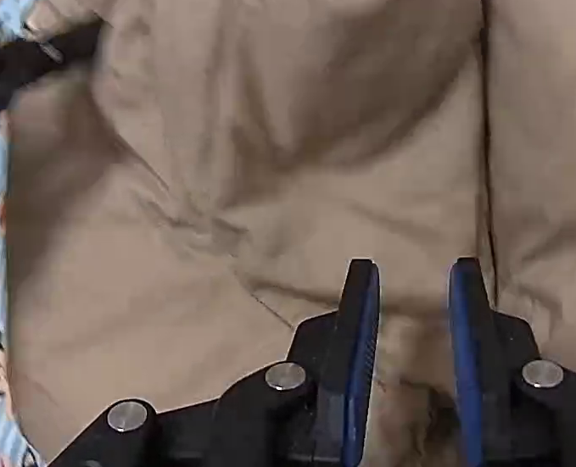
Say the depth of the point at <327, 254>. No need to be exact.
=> around 14 cm
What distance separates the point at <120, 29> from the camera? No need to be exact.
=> around 18 cm
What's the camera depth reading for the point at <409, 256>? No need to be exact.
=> around 14 cm
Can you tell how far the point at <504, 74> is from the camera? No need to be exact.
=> around 12 cm
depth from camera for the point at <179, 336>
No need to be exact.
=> around 17 cm
